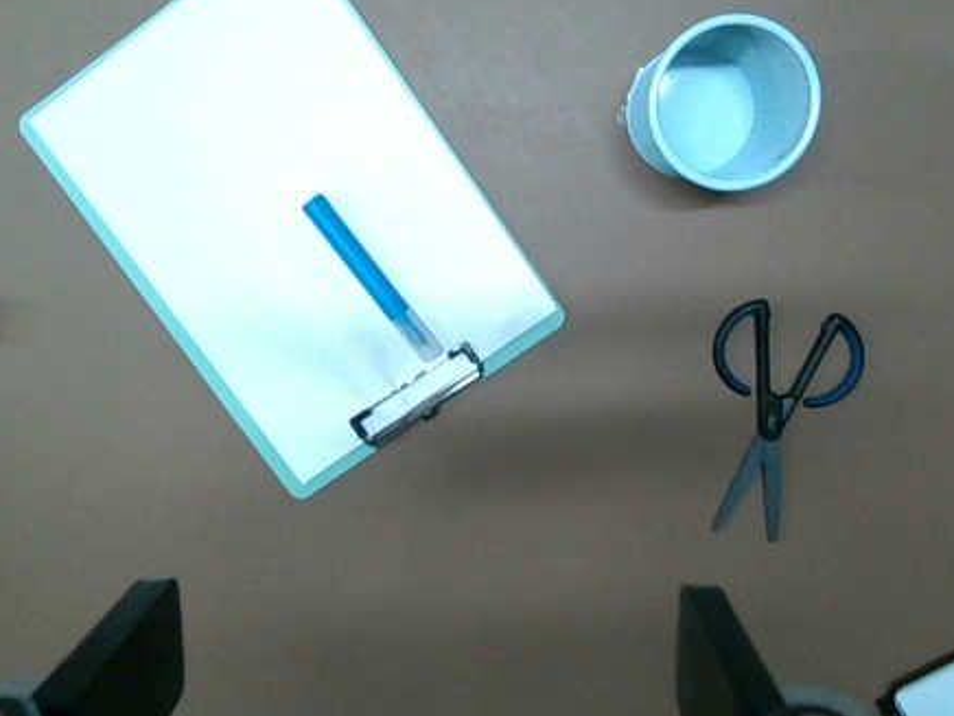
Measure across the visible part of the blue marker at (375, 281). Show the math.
Actual size ≈ 12.8 cm
Edges: (310, 199), (435, 357)
Apparent size = sqrt((435 - 310)^2 + (357 - 199)^2) = 201 px
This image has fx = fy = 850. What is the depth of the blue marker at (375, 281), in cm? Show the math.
Depth = focal length * actual size / apparent size = 850 * 12.8 / 201 = 54.1 cm
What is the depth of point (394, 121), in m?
0.54
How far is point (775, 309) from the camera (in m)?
0.55
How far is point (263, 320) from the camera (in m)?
0.56
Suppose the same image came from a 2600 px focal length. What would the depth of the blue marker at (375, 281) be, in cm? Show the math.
Depth = focal length * actual size / apparent size = 2600 * 12.8 / 201 = 165.6 cm
